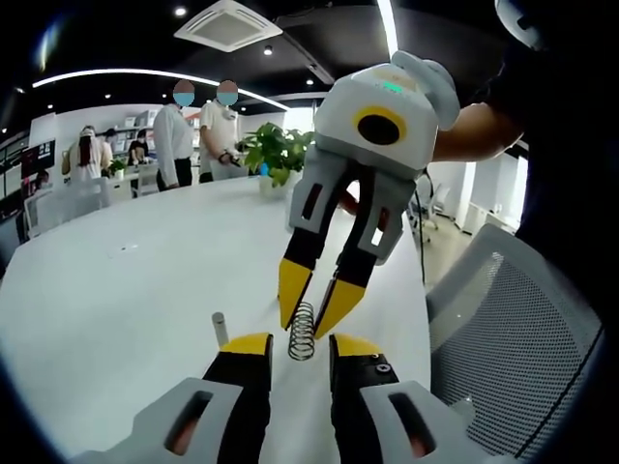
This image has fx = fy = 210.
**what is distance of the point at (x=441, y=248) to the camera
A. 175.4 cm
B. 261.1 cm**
B

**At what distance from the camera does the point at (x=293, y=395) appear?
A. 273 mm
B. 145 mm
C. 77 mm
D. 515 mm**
B

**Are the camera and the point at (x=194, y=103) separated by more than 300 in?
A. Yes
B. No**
B

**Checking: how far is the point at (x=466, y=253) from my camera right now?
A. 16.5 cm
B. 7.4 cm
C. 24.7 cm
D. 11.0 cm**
C

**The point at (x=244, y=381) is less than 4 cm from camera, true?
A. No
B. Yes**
A

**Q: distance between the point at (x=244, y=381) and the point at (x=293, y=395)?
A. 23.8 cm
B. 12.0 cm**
B

